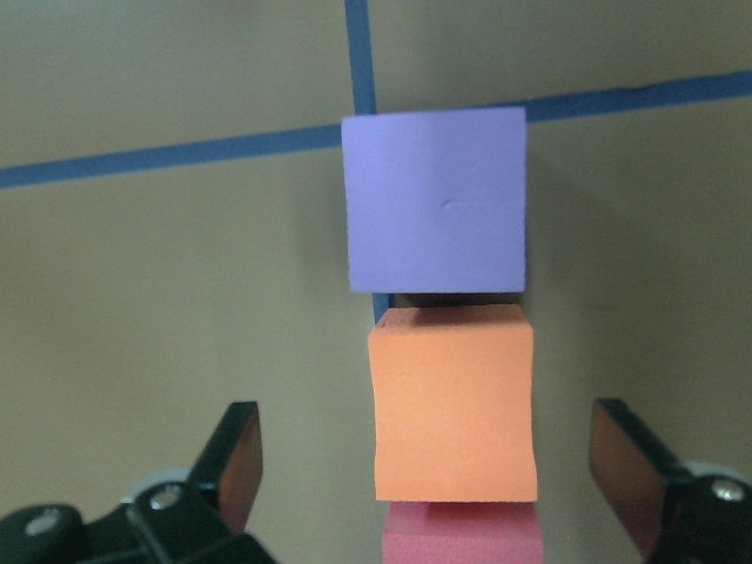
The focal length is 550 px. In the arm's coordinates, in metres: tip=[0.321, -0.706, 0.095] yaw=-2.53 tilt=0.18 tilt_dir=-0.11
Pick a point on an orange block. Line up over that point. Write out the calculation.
Orange block: at (450, 367)
Going straight down, the gripper lands at: (433, 382)
Gap right in the picture ≈ 0.006 m
Gap up in the picture ≈ 0.005 m
Picture right, in the arm's axes = (cos(yaw), sin(yaw)) = (cos(-2.53), sin(-2.53)) = (-0.819, -0.574)
Picture up, in the arm's axes = (-sin(yaw), cos(yaw)) = (0.574, -0.819)
Move = gap right × picture right + gap up × picture up = 0.006 × (-0.819, -0.574) + 0.005 × (0.574, -0.819) = (-0.002, -0.008) m
New position = tip + move = (0.321, -0.706) + (-0.002, -0.008) = (0.319, -0.714) m
Distance to move = √((-0.002)² + (-0.008)²) = 0.008 m
Lined up before moving (within 0.02 m)? 0.008 < 0.02, so yes
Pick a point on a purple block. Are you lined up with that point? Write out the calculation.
Purple block: at (435, 179)
Going straight down, the gripper lands at: (433, 382)
Gap right in the picture ≈ 0.002 m
Gap up in the picture ≈ 0.069 m
Picture right, in the arm's axes = (cos(yaw), sin(yaw)) = (cos(-2.53), sin(-2.53)) = (-0.819, -0.574)
Picture up, in the arm's axes = (-sin(yaw), cos(yaw)) = (0.574, -0.819)
Move = gap right × picture right + gap up × picture up = 0.002 × (-0.819, -0.574) + 0.069 × (0.574, -0.819) = (0.038, -0.058) m
New position = tip + move = (0.321, -0.706) + (0.038, -0.058) = (0.359, -0.764) m
Distance to move = √(0.038² + (-0.058)²) = 0.069 m
Lined up (within 0.02 m)? 0.069 ≥ 0.02, so no
